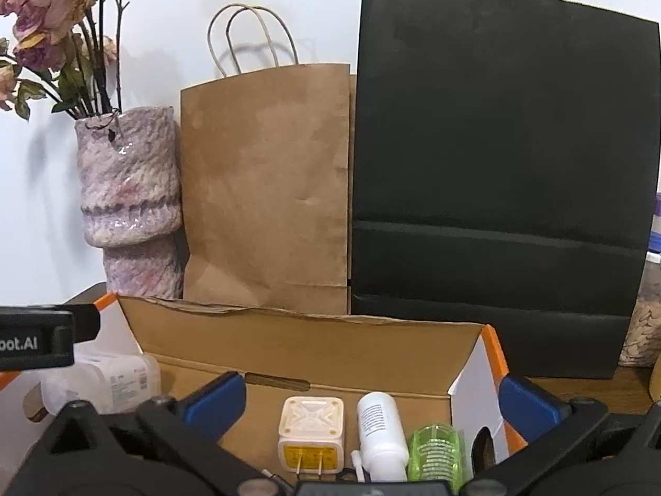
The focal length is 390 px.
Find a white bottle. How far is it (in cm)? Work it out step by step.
Pixel: (381, 435)
Edge pixels: (358, 439), (404, 435)
Size in pixels = sqrt((404 - 358)^2 + (439 - 435)^2) = 46 px
Physical size: about 2.8 cm
Depth = focal length * physical size / size in pixels = 390 * 2.8 / 46 = 23.7 cm
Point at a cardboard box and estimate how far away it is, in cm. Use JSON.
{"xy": [321, 351], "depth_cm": 29.5}
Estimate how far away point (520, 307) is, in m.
0.309
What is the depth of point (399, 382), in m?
0.296
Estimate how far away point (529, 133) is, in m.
0.261
